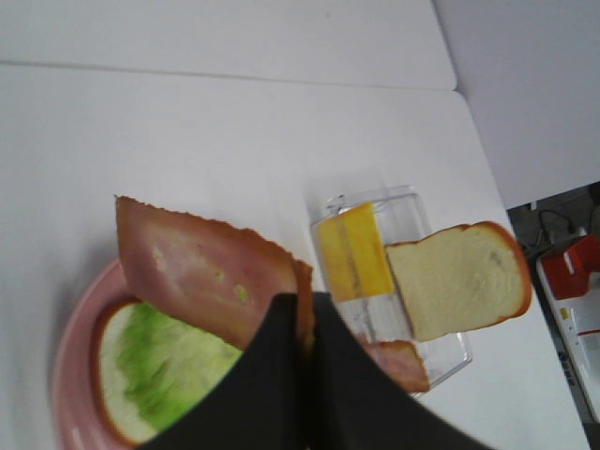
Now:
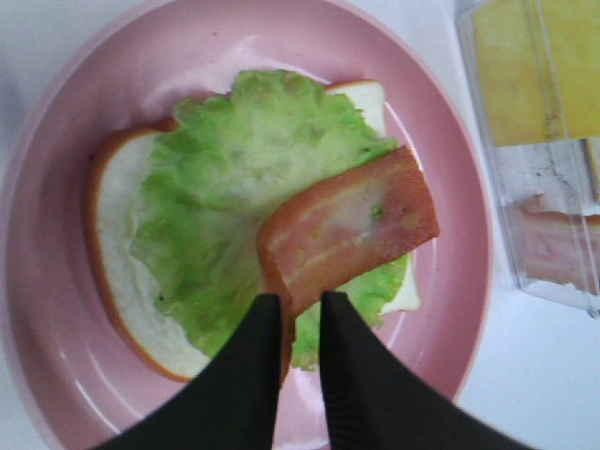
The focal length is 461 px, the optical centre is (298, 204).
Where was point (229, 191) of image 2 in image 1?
[169, 332]
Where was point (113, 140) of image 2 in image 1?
[111, 309]
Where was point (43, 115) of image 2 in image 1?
[83, 298]
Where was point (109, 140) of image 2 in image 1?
[109, 308]
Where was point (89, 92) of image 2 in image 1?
[102, 285]
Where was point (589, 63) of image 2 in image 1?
[367, 257]
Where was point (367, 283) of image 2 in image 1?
hidden
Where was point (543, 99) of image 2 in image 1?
[352, 275]
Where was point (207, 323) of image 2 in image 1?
[154, 406]
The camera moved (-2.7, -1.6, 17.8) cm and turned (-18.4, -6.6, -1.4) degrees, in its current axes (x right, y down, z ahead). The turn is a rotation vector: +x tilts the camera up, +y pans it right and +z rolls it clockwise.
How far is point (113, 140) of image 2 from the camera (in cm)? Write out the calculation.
In image 1: (111, 309)
Lens distortion: small
Corrected for the turn = (111, 309) rotated by (18.4, 6.6, 1.4) degrees = (173, 154)
Parallax in x = 173 - 113 = 60 px
Pixels from centre = 173 - 298 = -125 px
Depth = (focal length * move right - pixels from centre * move ahead) / parallax = (461 * (-2.7) - (-125) * 17.8) / 60 = (-1244.7 - (-2225)) / 60 = 980.3 / 60 = 16.3 cm
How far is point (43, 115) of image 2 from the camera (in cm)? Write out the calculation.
In image 1: (83, 298)
Lens distortion: small
Corrected for the turn = (83, 298) rotated by (18.4, 6.6, 1.4) degrees = (147, 143)
Parallax in x = 147 - 43 = 104 px
Pixels from centre = 147 - 298 = -151 px
Depth = (focal length * move right - pixels from centre * move ahead) / parallax = (461 * (-2.7) - (-151) * 17.8) / 104 = (-1244.7 - (-2687.8)) / 104 = 1443.1 / 104 = 13.9 cm
